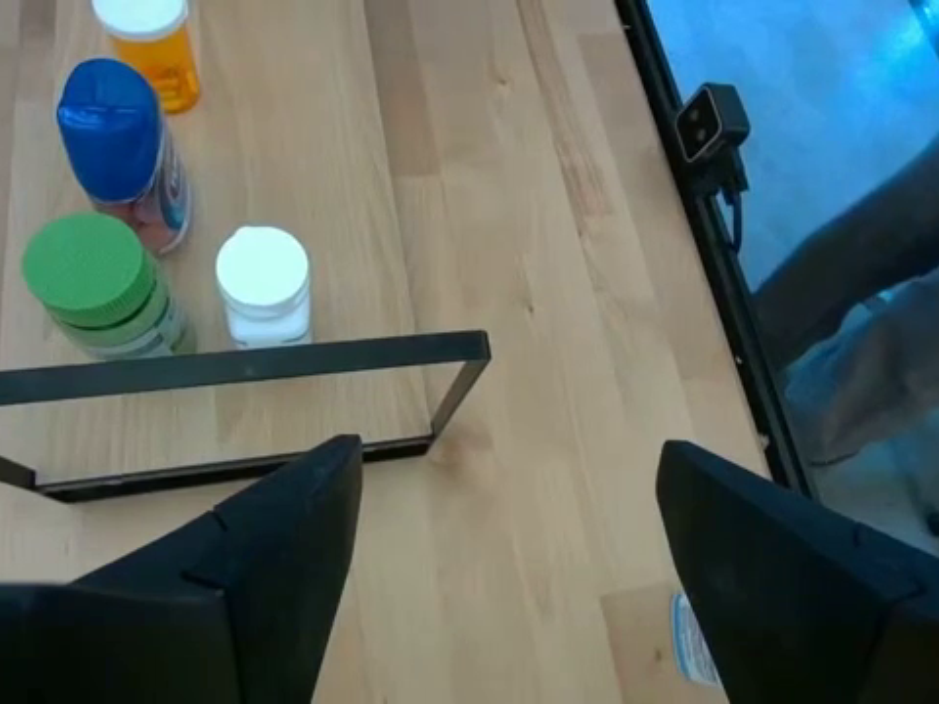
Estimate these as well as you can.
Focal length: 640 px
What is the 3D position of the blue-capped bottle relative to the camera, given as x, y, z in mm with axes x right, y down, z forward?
-151, -101, 277

